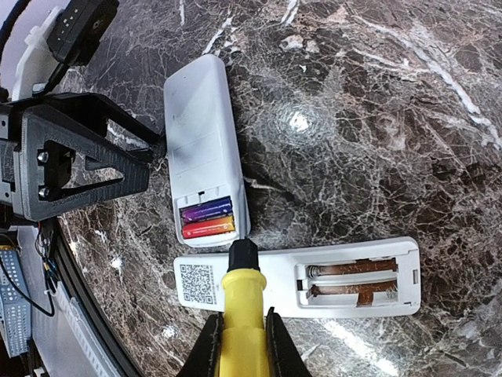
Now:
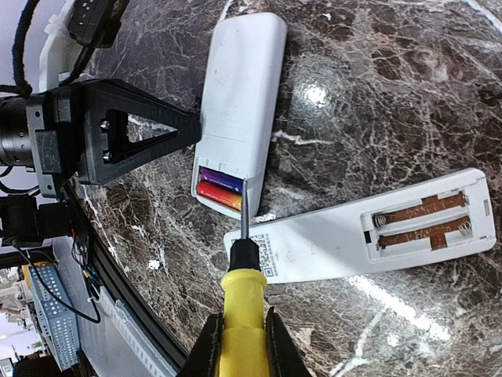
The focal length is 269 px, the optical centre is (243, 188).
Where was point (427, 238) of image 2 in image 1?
[357, 294]
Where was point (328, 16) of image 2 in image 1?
[303, 68]
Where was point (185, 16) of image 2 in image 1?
[175, 38]
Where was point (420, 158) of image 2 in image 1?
[362, 219]
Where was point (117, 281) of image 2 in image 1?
[74, 279]
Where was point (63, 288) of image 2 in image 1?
[22, 276]
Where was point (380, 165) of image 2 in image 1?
[324, 220]
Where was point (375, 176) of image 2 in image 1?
[318, 229]
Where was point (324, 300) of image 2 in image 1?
hidden
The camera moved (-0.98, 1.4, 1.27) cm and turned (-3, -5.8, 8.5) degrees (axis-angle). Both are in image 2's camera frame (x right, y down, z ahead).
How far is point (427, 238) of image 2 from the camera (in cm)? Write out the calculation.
Match in image 1: (357, 294)
Lens distortion: too large to triangulate
Depth: about 10.4 cm
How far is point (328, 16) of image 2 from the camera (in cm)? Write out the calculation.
Match in image 1: (303, 68)
Lens distortion: too large to triangulate
Depth: about 13.2 cm
